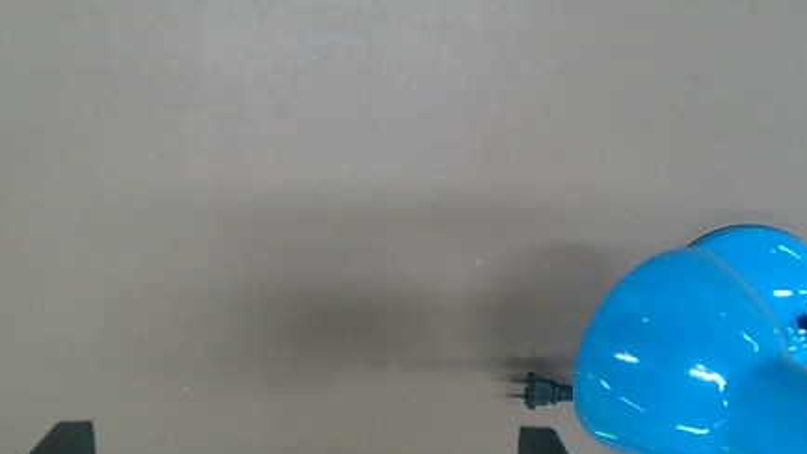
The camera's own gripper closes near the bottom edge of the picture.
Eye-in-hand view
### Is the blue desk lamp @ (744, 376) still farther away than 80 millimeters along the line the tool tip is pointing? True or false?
true

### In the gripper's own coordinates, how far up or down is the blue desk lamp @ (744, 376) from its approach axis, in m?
0.04 meters down

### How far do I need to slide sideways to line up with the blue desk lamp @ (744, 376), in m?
0.18 meters to the right

